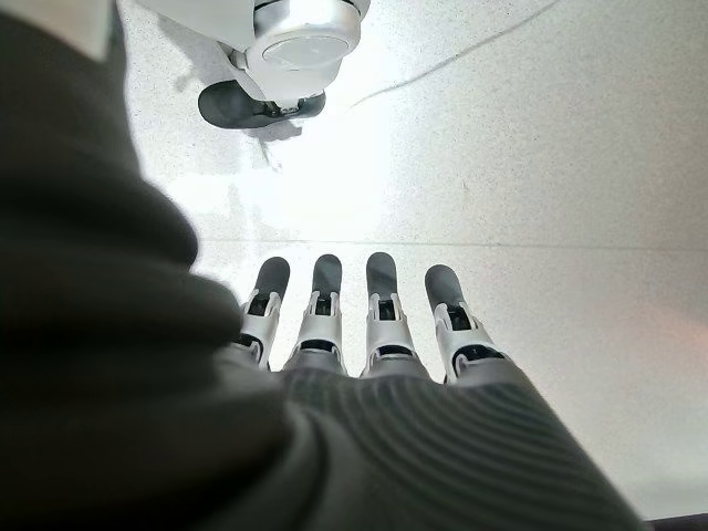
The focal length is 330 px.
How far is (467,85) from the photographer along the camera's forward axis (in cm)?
51.8

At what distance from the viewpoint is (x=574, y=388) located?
2.354 feet

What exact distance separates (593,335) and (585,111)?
439mm

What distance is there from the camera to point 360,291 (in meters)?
0.621

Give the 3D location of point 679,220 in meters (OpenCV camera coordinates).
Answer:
(0.664, -0.089, 0.602)

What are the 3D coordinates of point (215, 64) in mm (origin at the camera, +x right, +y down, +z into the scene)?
(-158, -292, 471)

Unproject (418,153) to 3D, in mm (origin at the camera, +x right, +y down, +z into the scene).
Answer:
(155, -191, 547)

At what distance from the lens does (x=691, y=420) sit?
30.78 inches

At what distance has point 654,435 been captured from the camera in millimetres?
786

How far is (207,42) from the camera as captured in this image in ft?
1.513

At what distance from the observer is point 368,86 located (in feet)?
1.671

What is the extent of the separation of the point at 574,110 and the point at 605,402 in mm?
639

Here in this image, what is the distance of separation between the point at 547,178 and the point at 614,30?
23.8cm

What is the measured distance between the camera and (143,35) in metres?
0.449

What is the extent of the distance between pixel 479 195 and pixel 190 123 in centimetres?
48.6

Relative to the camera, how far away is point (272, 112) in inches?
18.73

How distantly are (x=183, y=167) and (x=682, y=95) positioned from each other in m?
0.834

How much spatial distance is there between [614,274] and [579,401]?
0.301 metres
